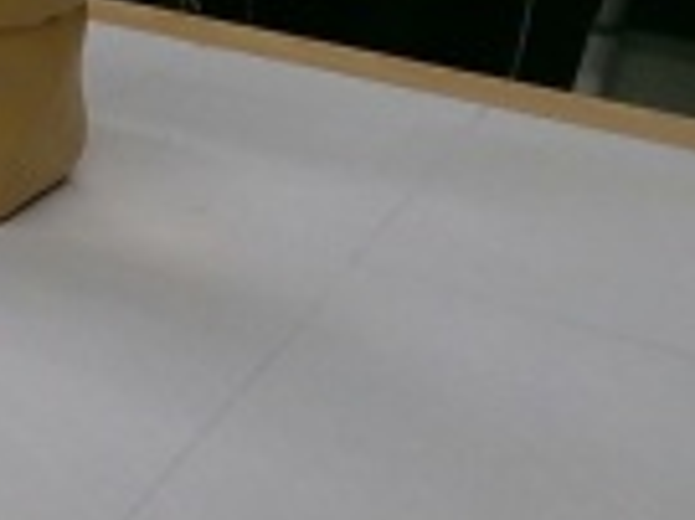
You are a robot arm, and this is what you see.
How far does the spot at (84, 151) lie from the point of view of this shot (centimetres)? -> Approximately 37.5 cm.
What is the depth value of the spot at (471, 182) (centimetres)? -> Approximately 39.2 cm.
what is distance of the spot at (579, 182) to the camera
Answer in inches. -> Approximately 15.8 in.
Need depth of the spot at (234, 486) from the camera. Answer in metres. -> Approximately 0.232 m.
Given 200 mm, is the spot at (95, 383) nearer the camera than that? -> Nope.
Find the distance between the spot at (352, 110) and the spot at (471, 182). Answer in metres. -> Approximately 0.068 m.
